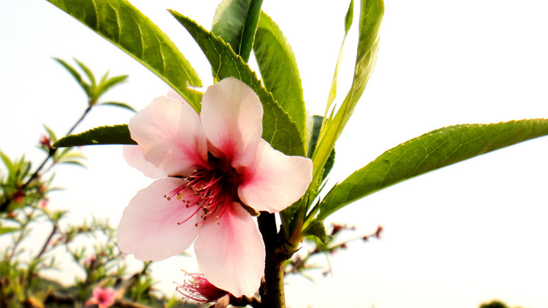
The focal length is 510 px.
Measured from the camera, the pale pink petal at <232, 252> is 9.7 cm away.
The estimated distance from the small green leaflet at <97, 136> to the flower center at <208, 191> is 2.6 cm.
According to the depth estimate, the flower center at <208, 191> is 11.0 cm from the camera.
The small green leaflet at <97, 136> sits 10.0 cm from the camera.
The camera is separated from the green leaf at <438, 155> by 9.8 cm.
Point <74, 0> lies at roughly 9.2 cm from the camera.
